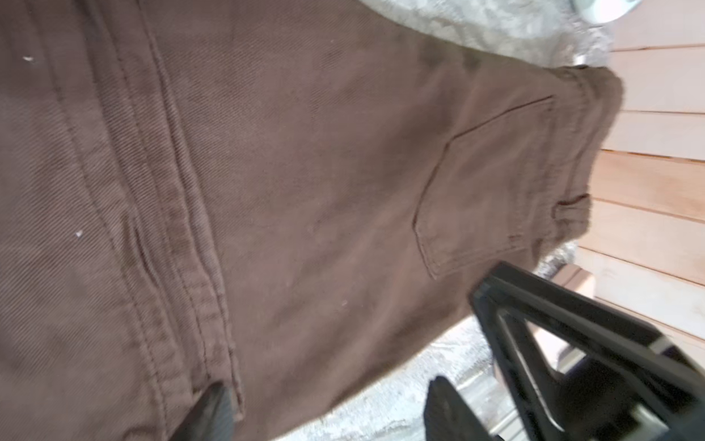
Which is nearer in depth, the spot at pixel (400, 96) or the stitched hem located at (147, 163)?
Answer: the stitched hem located at (147, 163)
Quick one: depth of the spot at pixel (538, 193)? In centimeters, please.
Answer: 36.1 cm
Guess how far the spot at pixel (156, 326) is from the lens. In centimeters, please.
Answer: 18.4 cm
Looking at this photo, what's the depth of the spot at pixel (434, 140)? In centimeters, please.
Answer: 25.4 cm
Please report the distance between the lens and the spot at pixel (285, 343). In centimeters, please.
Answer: 24.1 cm
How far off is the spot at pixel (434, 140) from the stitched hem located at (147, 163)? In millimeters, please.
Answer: 174 mm
